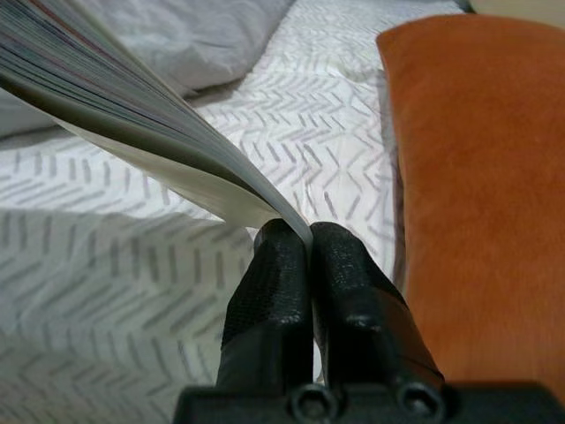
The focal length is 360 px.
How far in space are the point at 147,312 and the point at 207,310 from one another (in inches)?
1.51

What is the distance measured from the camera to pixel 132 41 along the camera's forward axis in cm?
36.8

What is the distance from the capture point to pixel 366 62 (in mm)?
556

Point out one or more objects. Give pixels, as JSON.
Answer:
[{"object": "pages", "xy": [132, 115]}]

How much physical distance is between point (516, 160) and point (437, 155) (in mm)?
48

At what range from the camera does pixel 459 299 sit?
16.1 cm

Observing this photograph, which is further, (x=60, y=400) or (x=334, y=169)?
(x=334, y=169)

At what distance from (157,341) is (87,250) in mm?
87

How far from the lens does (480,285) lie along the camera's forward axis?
6.28 inches

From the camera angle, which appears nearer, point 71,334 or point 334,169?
point 71,334

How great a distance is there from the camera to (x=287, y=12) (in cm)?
71.1

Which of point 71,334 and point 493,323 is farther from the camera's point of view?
point 71,334

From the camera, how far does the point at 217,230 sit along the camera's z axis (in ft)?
0.903

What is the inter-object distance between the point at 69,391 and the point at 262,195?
23.4 centimetres

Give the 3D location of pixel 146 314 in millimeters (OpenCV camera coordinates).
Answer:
(-87, 70, 231)

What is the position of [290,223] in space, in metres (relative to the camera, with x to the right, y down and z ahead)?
(0.002, 0.004, 0.088)

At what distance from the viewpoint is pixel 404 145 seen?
0.923ft

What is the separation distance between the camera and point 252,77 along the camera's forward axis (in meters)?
0.489
